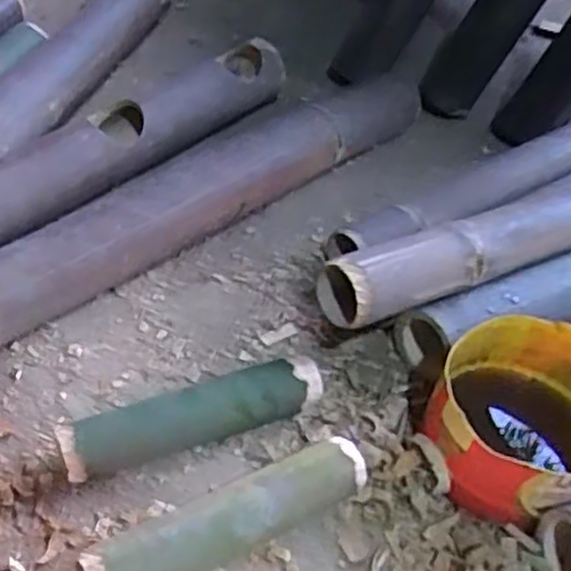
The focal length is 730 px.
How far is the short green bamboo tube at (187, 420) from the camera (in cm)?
60.9
